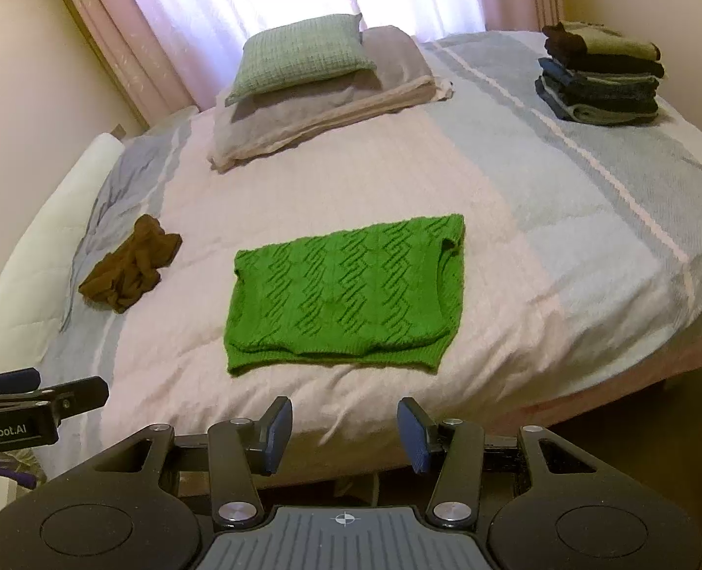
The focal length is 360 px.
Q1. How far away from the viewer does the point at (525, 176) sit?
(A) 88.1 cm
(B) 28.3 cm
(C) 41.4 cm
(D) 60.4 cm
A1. (D)

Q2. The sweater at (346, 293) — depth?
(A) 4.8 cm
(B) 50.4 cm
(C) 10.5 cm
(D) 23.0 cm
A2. (B)

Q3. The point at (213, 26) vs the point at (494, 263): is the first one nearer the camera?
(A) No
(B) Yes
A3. (A)

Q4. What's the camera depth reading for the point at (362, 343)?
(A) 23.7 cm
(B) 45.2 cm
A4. (B)

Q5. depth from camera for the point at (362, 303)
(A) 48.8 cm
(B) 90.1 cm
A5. (A)

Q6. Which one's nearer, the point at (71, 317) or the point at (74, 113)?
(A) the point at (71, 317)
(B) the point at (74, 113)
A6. (A)

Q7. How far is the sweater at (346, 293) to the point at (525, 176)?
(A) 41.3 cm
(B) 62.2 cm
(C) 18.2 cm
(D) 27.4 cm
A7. (A)

